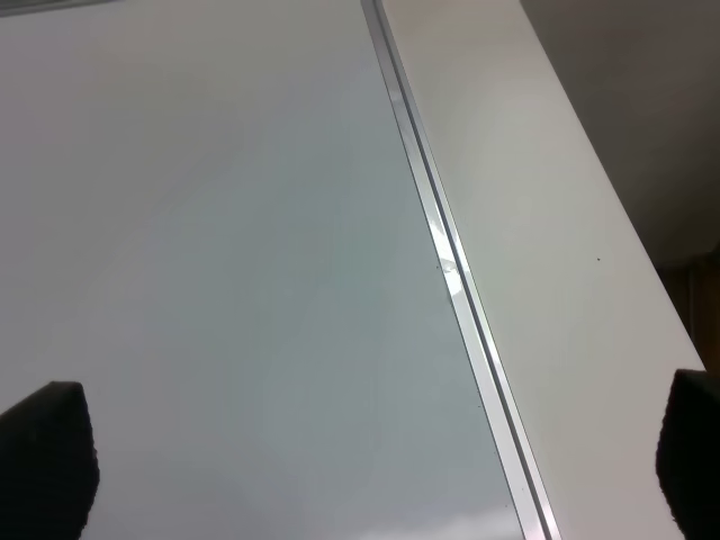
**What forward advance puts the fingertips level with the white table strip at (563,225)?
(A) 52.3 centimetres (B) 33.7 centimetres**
B

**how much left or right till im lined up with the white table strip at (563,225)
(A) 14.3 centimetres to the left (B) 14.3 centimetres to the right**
B

